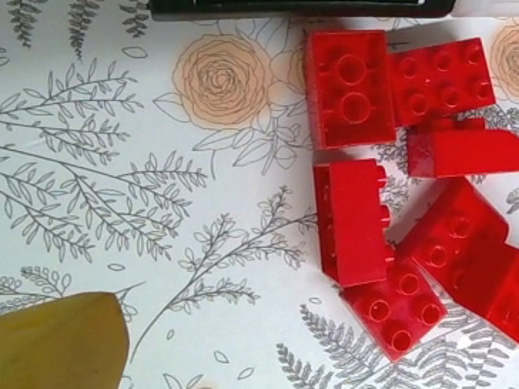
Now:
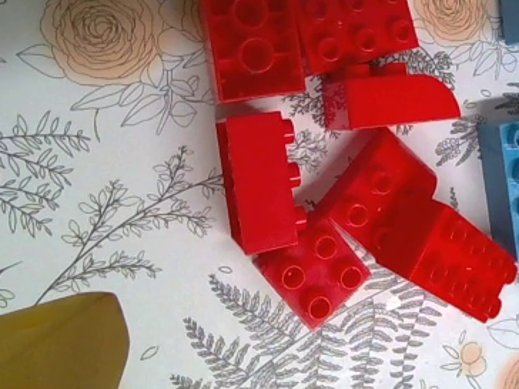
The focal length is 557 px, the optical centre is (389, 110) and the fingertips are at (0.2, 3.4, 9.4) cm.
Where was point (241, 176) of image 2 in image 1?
[339, 215]
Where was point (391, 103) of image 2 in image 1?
[471, 154]
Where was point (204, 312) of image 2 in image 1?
[294, 339]
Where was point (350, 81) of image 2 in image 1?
[435, 134]
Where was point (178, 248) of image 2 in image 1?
[275, 278]
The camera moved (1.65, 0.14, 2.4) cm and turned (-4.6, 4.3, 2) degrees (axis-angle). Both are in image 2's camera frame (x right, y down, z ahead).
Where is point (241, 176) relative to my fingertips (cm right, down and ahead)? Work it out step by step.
Match in image 1: (339, 215)
Lens distortion: small
Corrected for the turn = (339, 215) rotated by (4.6, -4.3, -2) degrees = (300, 172)
Parallax in x = 300 − 241 = 59 px
Pixels from centre = 300 − 389 = -89 px
Depth = (focal length × move right − pixels from centre × move ahead) / parallax = (557 × 1.65 − (-89) × 2.4) / 59 = (919.05 − (-213.6)) / 59 = 1132.65 / 59 = 19.2 cm
Right of the camera = (x − centre x) × depth / focal length = (241 − 389) × 19.2 / 557 = -5.1 cm
Down from the camera = (y − centre y) × depth / focal length = (176 − 110) × 19.2 / 557 = 2.3 cm
From the fingertips = (right, down, depth) − fingertips = (-5.1, 2.3, 19.2) − (0.2, 3.4, 9.4) = (-5.3, -1.1, 9.8) cm
Would the fingertips close on that exact spot? no
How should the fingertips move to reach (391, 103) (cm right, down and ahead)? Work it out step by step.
Match in image 1: (471, 154)
Lens distortion: small
Corrected for the turn = (471, 154) rotated by (4.6, -4.3, -2) degrees = (429, 107)
Parallax in x = 429 − 391 = 38 px
Pixels from centre = 429 − 389 = 40 px
Depth = (focal length × move right − pixels from centre × move ahead) / parallax = (557 × 1.65 − 40 × 2.4) / 38 = (919.05 − 96) / 38 = 823.05 / 38 = 21.7 cm
Right of the camera = (x − centre x) × depth / focal length = (391 − 389) × 21.7 / 557 = 0.1 cm
Down from the camera = (y − centre y) × depth / focal length = (103 − 110) × 21.7 / 557 = -0.3 cm
From the fingertips = (right, down, depth) − fingertips = (0.1, -0.3, 21.7) − (0.2, 3.4, 9.4) = (-0.1, -3.7, 12.3) cm
Would the fingertips close on that exact spot? no
